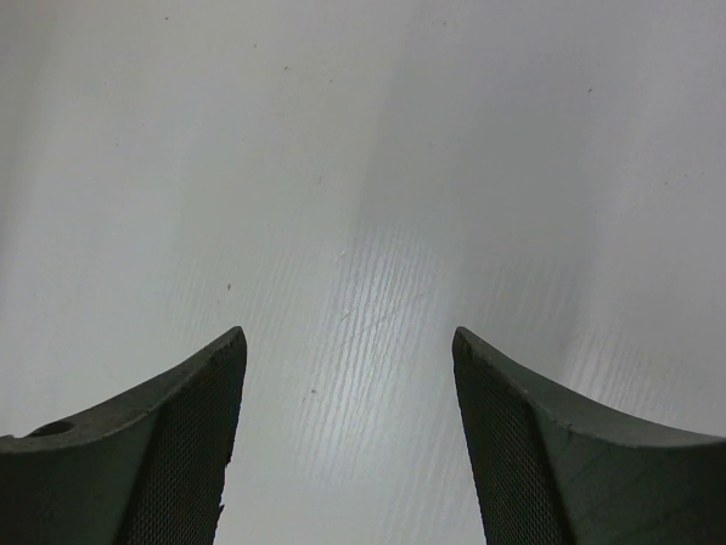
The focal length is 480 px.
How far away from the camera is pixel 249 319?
0.928 ft

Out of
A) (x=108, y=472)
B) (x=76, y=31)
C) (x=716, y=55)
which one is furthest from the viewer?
(x=76, y=31)

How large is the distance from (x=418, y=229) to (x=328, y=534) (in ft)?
0.57

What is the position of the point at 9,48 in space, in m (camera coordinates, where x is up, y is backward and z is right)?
(0.183, -0.379, -0.289)

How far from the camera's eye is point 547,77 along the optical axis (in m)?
0.23

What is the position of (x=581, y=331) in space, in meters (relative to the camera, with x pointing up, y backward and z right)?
(-0.027, -0.219, 0.100)

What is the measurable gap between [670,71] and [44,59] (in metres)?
0.42

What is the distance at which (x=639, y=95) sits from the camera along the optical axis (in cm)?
21.7

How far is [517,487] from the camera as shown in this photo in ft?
0.30

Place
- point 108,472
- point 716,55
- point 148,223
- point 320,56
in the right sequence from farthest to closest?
1. point 148,223
2. point 320,56
3. point 716,55
4. point 108,472

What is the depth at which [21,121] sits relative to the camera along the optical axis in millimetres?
369

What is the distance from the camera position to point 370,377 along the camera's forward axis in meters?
0.25

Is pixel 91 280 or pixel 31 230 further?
pixel 31 230

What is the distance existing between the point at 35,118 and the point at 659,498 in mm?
448

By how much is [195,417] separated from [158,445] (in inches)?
0.71

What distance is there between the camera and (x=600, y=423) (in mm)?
76

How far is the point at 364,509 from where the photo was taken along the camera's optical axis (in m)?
0.25

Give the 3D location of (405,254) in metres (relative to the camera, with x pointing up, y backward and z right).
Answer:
(0.009, -0.251, 0.022)

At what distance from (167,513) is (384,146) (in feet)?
0.70

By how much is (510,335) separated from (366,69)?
0.16 metres

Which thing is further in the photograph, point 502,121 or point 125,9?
point 125,9

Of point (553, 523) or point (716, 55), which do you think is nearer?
point (553, 523)

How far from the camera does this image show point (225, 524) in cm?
28.1
